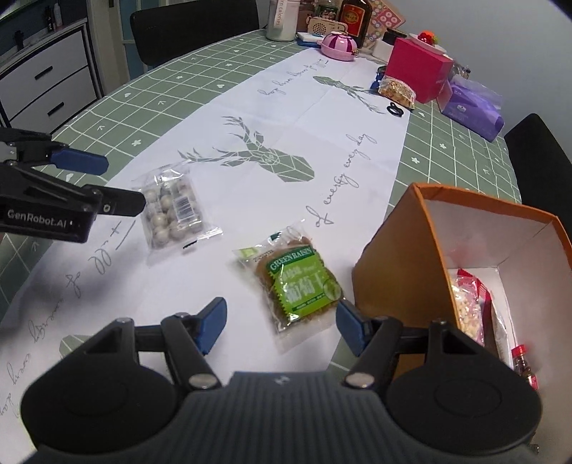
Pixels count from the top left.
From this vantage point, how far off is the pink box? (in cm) 43.9 centimetres
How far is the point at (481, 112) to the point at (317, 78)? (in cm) 36.9 centimetres
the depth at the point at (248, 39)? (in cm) 57.7 centimetres
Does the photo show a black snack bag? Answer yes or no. no
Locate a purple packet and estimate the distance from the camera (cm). (471, 105), 41.5 centimetres
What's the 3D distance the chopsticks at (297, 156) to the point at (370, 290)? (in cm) chopsticks not visible
